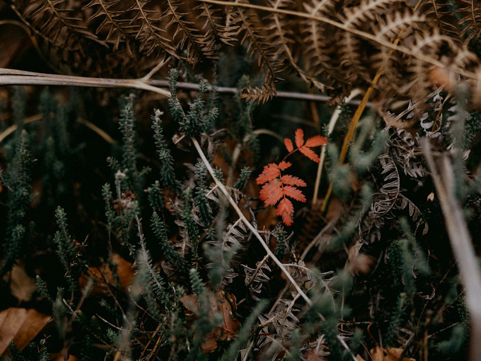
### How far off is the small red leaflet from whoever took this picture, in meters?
0.427 m

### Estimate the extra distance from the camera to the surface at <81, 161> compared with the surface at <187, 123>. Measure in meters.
0.102 m

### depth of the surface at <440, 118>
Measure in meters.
0.413 m

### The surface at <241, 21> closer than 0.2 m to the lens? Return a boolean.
false

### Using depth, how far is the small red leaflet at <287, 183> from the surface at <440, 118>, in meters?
0.107 m

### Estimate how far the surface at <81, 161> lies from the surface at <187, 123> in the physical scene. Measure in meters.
0.147 m

